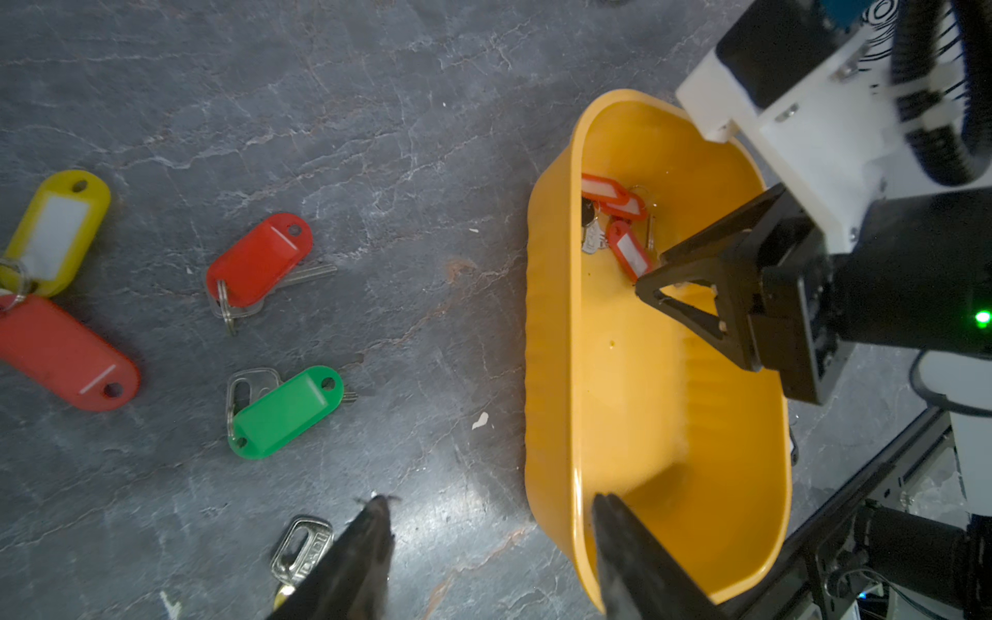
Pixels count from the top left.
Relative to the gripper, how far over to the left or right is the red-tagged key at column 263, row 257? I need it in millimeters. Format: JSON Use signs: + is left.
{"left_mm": 104}
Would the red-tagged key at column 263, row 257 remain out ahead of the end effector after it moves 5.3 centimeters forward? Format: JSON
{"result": true}
